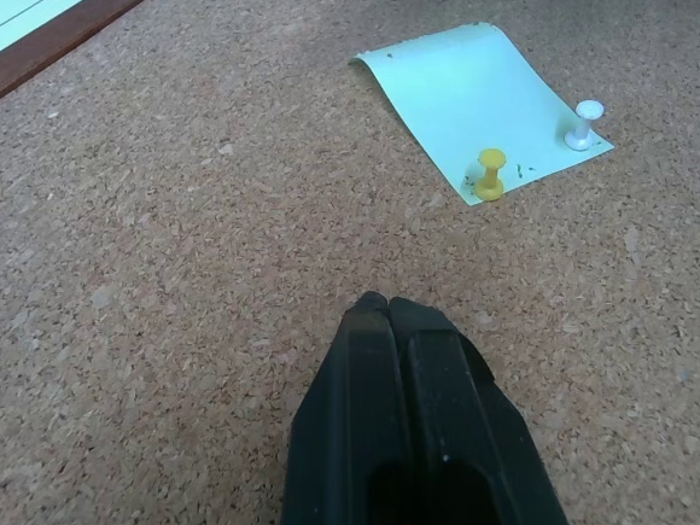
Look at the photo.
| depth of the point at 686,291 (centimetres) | 11.2 |
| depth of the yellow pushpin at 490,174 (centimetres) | 12.3 |
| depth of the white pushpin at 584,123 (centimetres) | 13.6 |
